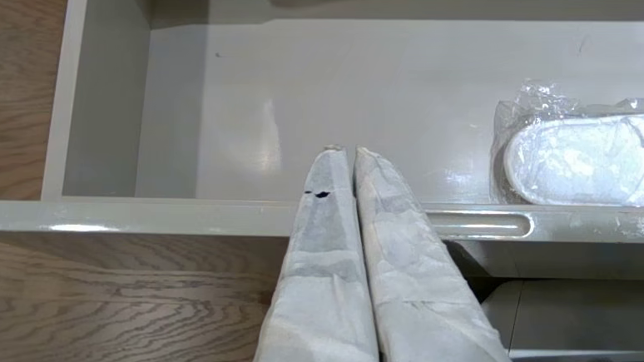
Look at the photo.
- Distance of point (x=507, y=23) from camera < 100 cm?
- Yep
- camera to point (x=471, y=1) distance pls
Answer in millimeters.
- 600 mm
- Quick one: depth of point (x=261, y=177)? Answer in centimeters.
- 54.5 cm
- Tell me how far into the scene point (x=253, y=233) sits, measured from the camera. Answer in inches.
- 12.3 in
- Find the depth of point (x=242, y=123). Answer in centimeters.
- 56.1 cm
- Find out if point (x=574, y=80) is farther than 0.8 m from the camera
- Nope
